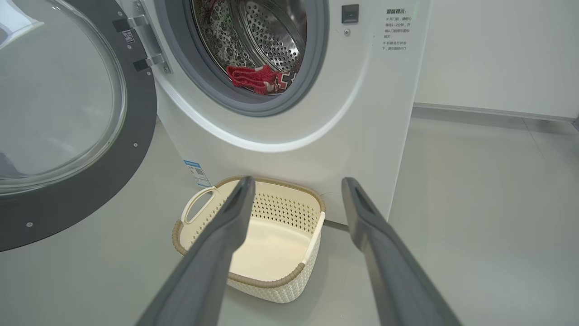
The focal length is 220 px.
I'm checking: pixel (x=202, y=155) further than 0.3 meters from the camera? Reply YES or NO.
YES.
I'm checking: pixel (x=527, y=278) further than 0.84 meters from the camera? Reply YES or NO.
NO.
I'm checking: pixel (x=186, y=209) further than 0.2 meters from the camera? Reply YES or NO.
YES.
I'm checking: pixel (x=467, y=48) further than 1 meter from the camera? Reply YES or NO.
NO.
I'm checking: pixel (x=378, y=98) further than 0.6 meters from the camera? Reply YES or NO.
NO.
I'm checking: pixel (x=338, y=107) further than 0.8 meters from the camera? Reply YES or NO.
NO.
